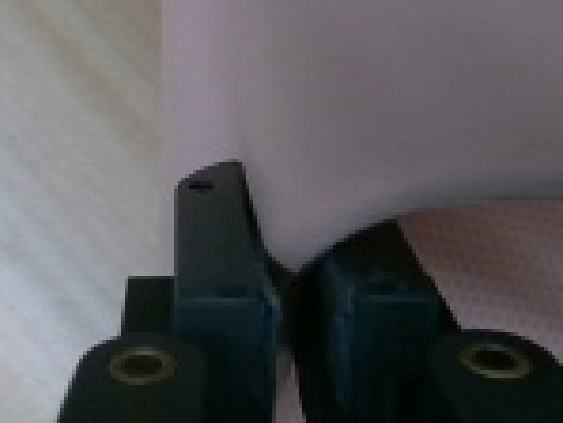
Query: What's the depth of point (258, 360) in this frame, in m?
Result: Roughly 0.081 meters from the viewpoint.
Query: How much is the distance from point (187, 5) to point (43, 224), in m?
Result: They're about 0.055 meters apart.
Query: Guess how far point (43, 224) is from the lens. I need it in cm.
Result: Estimated at 17.0 centimeters.
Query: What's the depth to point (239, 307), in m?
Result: It's about 0.080 meters away.
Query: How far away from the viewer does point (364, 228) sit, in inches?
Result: Depth: 3.7 inches.
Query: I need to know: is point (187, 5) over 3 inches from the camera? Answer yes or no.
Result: Yes.
